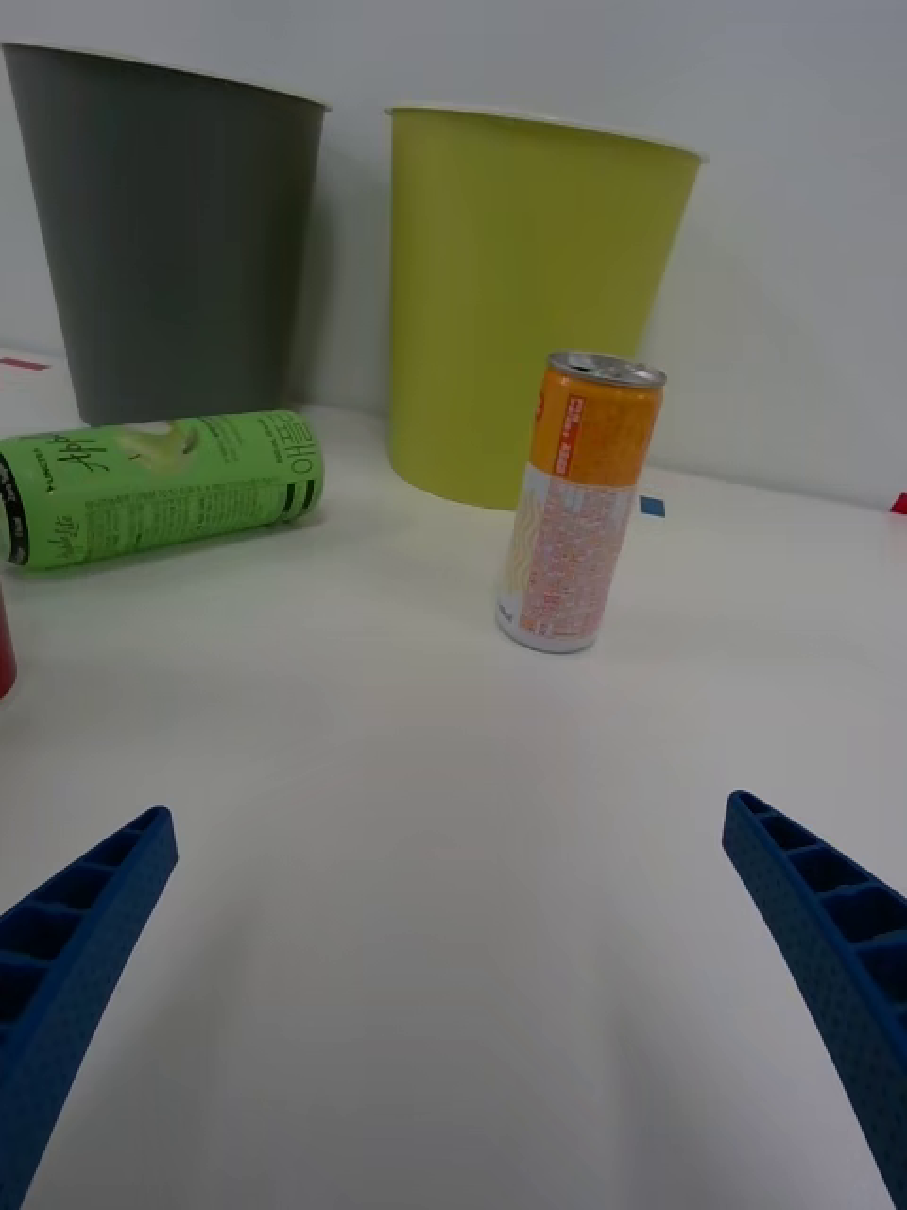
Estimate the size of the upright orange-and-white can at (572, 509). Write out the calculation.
Physical size ~ 13.7 cm
Opposite edges: (537, 650), (610, 358)
Size in pixels = sqrt((610 - 537)**2 + (650 - 358)**2) = 301 px
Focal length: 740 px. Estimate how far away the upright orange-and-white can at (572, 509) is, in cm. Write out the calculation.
Depth = focal length * physical size / size in pixels = 740 * 13.7 / 301 = 33.7 cm
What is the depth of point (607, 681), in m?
0.348
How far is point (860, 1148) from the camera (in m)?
0.184
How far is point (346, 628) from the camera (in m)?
0.355
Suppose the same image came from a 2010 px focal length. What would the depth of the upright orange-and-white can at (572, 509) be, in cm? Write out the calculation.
Depth = focal length * physical size / size in pixels = 2010 * 13.7 / 301 = 91.5 cm
